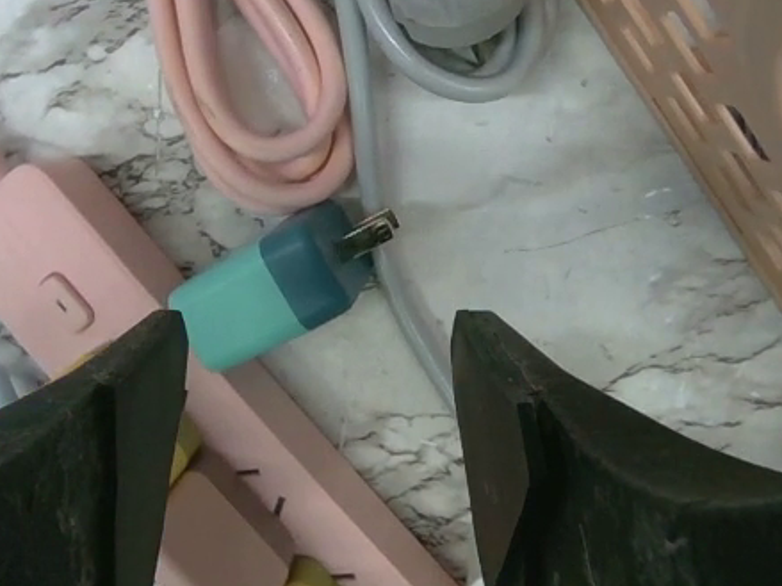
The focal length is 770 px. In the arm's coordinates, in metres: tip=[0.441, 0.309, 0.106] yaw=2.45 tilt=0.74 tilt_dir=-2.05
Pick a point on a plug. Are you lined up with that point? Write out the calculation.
Plug: pixel (285, 284)
Spot straight below the gripper: (372, 262)
Offset right in the image ≈ -0.018 m
Offset up in the image ≈ -0.002 m
Image right, in the arm's axes = (cos(yaw), sin(yaw)) = (cos(2.45), sin(2.45)) = (-0.770, 0.638)
Image up, in the arm's axes = (-sin(yaw), cos(yaw)) = (-0.638, -0.770)
Move = offset right × image right + offset up × image up = -0.018 × (-0.770, 0.638) + (-0.002) × (-0.638, -0.770) = (0.015, -0.010) m
New position = tip + move = (0.441, 0.309) + (0.015, -0.010) = (0.456, 0.299) m
Length of the move = √(0.015² + (-0.010)²) = 0.018 m
Lined up (within 0.02 m)? 0.018 < 0.02, so yes
